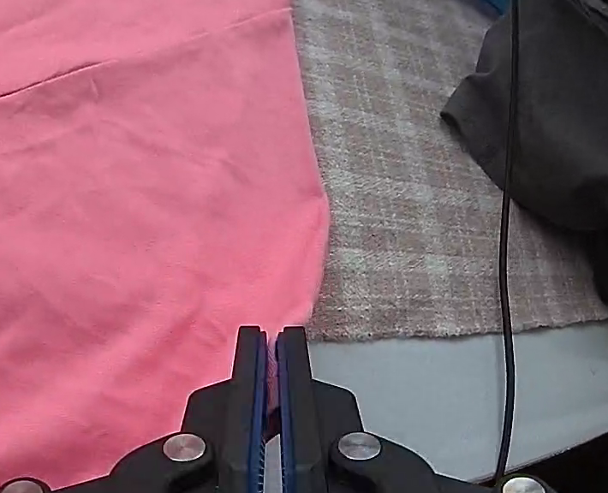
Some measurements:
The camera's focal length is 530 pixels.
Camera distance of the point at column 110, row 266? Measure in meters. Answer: 0.175 m
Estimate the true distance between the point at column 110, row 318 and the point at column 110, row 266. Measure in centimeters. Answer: 1.9 cm
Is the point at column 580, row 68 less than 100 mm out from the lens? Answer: Nope
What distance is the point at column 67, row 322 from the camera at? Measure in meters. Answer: 0.161 m
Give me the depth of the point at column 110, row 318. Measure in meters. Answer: 0.168 m
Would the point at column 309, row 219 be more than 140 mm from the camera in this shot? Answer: Yep
